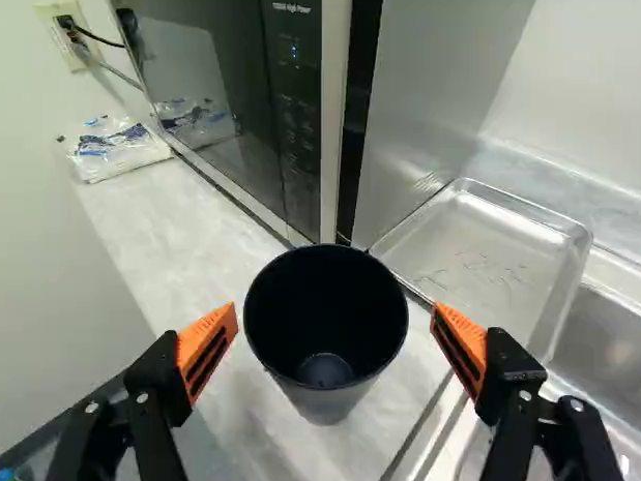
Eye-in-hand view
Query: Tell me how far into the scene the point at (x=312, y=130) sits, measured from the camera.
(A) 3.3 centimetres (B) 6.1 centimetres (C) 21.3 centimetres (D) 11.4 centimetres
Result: C
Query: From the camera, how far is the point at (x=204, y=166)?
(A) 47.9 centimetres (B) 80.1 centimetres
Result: A
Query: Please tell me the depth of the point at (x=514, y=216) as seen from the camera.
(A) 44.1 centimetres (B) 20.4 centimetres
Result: A
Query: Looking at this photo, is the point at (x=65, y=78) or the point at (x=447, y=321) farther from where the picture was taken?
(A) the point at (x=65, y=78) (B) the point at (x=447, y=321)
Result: A
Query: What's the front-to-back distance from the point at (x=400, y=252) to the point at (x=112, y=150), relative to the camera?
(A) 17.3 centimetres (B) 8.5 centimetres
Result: A
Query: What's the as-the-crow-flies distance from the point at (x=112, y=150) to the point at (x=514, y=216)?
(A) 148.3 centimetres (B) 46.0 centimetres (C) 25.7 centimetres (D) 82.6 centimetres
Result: D
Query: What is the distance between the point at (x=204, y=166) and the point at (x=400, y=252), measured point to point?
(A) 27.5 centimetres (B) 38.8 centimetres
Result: B
